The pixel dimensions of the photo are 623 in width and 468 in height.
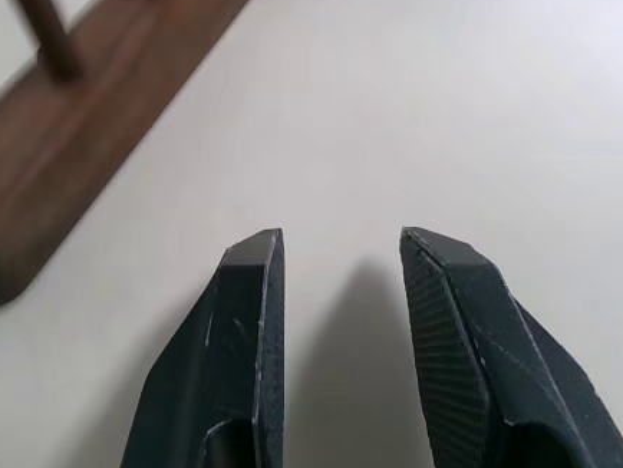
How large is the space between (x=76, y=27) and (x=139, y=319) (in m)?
0.075

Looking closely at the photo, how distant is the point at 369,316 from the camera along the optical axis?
0.359 feet

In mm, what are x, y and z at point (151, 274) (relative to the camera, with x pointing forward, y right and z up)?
(119, -34, -9)

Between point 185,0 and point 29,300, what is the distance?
3.33 inches

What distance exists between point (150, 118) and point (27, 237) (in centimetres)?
4.5

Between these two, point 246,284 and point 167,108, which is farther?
point 167,108

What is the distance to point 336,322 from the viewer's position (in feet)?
0.358

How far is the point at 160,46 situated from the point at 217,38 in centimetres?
2.9

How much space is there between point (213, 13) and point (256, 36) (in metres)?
0.015

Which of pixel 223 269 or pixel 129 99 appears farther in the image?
pixel 129 99

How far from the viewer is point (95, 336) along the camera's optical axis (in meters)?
0.111

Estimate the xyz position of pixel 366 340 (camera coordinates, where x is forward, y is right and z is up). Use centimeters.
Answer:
(10.6, 1.0, -2.0)

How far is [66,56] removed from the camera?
119 millimetres

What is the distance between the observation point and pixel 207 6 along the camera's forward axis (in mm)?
152

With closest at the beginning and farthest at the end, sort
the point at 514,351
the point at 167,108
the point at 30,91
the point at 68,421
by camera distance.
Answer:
the point at 514,351 → the point at 68,421 → the point at 30,91 → the point at 167,108

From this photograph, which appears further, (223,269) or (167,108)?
(167,108)

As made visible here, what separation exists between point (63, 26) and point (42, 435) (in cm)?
8.2

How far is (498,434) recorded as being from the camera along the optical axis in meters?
0.062

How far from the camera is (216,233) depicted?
4.89 inches

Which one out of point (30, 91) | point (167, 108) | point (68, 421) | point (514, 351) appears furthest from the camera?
point (167, 108)

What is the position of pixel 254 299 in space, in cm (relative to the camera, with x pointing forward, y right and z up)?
(7.5, -0.7, -0.8)

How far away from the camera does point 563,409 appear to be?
63mm

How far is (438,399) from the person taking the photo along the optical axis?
79mm
